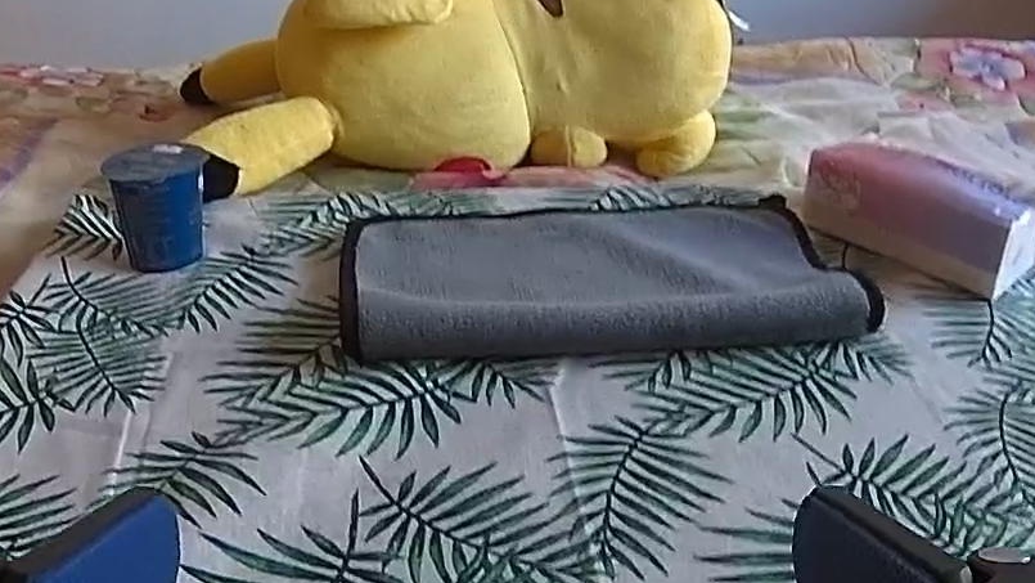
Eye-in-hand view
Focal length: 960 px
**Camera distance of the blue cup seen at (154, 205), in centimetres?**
53.8 centimetres.

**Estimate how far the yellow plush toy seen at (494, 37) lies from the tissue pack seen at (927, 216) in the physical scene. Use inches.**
14.2 inches.

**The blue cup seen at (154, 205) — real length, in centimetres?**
7.9 centimetres.

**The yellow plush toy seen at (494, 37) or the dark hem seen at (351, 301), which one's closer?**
The dark hem.

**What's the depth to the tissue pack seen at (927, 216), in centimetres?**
55.6 centimetres.

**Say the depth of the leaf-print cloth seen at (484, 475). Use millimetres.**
392 millimetres.

